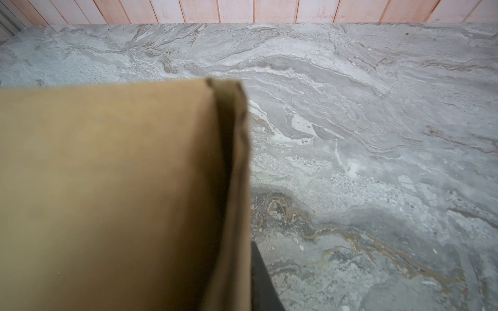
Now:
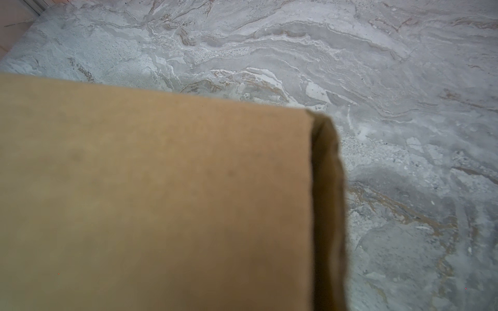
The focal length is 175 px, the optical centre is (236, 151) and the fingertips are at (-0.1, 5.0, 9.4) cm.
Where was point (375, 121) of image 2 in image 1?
[364, 157]
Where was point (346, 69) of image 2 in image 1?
[330, 102]
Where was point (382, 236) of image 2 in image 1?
[387, 295]
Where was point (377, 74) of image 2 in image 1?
[361, 109]
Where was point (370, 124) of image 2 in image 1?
[359, 160]
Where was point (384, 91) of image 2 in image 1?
[369, 125]
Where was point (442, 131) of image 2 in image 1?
[432, 169]
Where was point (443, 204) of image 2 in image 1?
[446, 252]
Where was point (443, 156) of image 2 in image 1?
[437, 196]
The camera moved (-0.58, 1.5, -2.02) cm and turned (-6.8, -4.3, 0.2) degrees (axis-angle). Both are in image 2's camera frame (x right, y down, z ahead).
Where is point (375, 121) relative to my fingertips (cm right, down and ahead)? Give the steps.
Match in image 1: (364, 157)
Lens distortion: small, but non-square pixels can throw off triangulation
Estimated depth ≈ 19.2 cm
Right of the camera ≈ 15.4 cm
Down from the camera ≈ -3.1 cm
From the fingertips = (right, down, depth) - fingertips = (15.4, -3.1, 19.2) - (-0.1, 5.0, 9.4) = (15.5, -8.1, 9.8) cm
Would the fingertips close on that exact spot? no
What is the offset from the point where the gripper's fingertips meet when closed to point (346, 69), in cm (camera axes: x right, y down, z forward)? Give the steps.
Match in image 1: (330, 102)
Lens distortion: small
Corrected for the turn = (330, 102) rotated by (6.8, 4.3, -0.2) degrees = (352, 75)
Disparity in x = 352 - 346 = 6 px, too small to triangulate
Estimated depth ≈ 22.4 cm
Right of the camera ≈ 14.1 cm
Down from the camera ≈ -9.9 cm
From the fingertips = (right, down, depth) - fingertips = (14.1, -9.9, 22.4) - (-0.1, 5.0, 9.4) = (14.2, -14.9, 13.0) cm
Would the fingertips close on that exact spot? no
